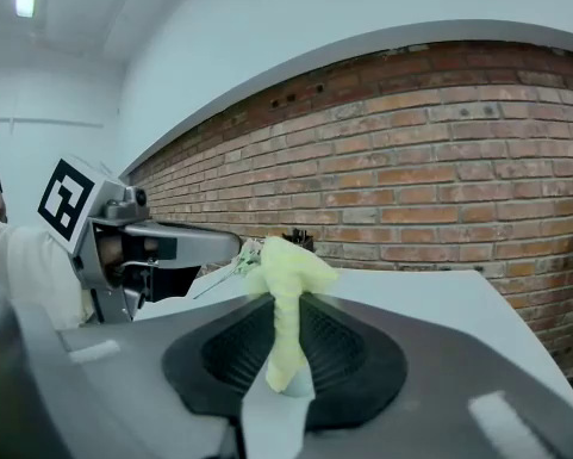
Guess how far the point at 161,147 is from the lens.
Answer:
110.1 cm
Determine the distance from the red brick wall @ 443,173 to the point at 366,150.
Answer:
24.6 cm
